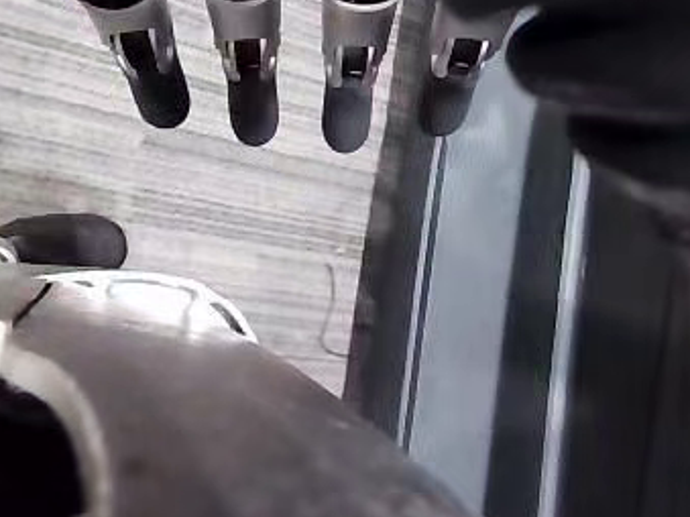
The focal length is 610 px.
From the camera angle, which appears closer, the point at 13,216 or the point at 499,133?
the point at 13,216

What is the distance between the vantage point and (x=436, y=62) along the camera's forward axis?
0.146m

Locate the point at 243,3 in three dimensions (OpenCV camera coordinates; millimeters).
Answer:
(-21, -52, 128)

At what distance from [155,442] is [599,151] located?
74 mm

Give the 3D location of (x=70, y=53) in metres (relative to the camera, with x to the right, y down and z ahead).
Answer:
(-0.250, -0.186, 0.564)

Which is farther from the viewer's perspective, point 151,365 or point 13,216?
point 13,216

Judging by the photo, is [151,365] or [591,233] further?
[591,233]

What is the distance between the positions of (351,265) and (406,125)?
0.571 ft

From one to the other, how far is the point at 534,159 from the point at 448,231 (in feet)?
0.395

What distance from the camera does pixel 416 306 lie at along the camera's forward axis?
585 mm

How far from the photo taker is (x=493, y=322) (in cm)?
62.1

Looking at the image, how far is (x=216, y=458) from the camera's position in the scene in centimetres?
9.0

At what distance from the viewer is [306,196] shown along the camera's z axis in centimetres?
67.7

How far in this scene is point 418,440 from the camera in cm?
58.5

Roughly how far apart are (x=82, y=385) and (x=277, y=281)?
55.3 cm

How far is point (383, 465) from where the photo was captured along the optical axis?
9.6cm

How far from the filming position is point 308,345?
2.241 ft

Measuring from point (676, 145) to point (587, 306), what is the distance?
635mm

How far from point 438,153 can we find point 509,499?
36.0 centimetres

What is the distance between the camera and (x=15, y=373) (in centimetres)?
12.4

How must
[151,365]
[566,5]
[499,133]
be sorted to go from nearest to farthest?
[566,5] → [151,365] → [499,133]

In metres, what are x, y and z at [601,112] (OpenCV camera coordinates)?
(0.028, -0.016, 0.069)

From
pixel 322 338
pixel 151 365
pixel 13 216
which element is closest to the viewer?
pixel 151 365
